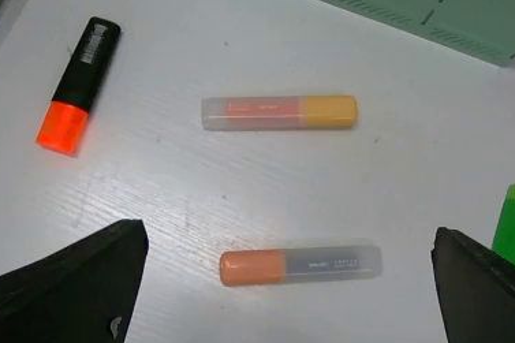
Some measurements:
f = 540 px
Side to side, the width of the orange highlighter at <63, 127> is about 2.6 centimetres.
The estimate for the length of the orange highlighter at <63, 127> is 10.3 centimetres.
